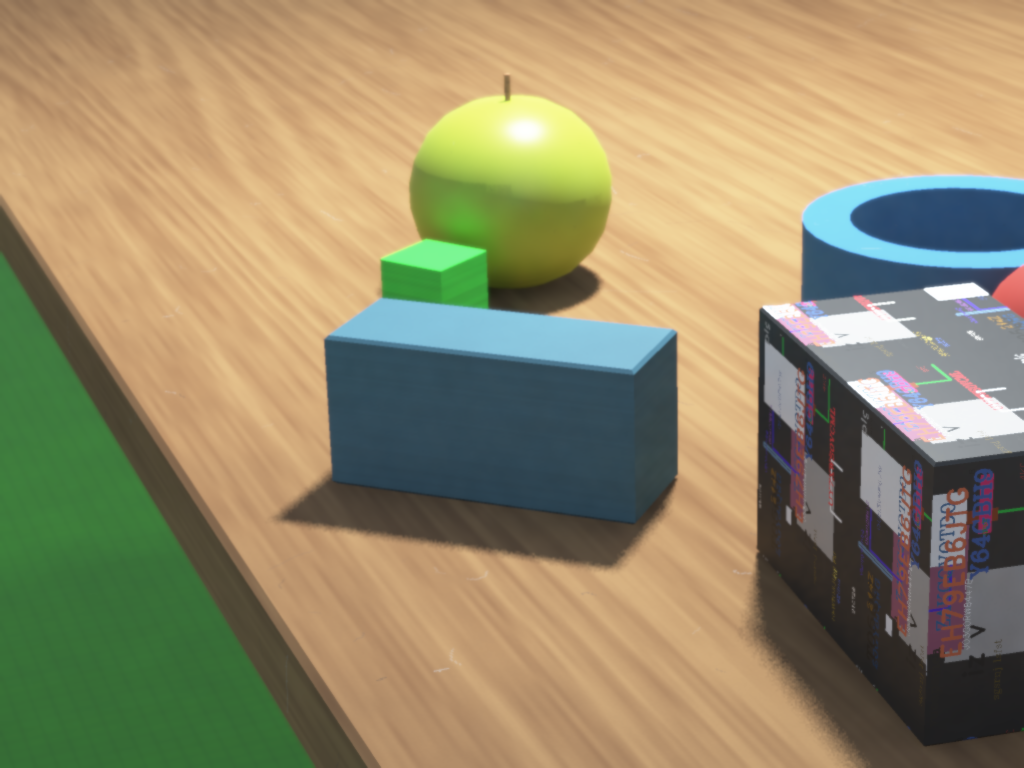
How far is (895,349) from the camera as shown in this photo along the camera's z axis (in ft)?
1.95

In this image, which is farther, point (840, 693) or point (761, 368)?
point (761, 368)

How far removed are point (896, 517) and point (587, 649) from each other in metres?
0.10

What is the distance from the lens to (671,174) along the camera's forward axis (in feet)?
3.36

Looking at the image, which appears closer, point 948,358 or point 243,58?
point 948,358

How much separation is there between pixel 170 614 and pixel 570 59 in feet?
4.40

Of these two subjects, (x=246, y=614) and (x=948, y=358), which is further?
(x=246, y=614)

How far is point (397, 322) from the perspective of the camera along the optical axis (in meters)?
0.70

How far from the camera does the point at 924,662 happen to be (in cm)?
54.4

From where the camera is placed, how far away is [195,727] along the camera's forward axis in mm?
2226

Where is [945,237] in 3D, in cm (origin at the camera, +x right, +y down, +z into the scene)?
(15.4, -5.2, 82.7)

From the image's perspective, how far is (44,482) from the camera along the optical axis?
2.80 m

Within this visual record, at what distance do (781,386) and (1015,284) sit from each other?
0.383 ft

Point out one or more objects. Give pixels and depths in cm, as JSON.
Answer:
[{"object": "box", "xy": [903, 494], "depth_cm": 54.5}]

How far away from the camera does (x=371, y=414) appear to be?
696 millimetres

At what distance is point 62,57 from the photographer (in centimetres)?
128.3

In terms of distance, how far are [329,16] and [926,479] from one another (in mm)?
892

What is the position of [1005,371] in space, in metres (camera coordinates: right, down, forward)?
(0.122, -0.003, 0.578)
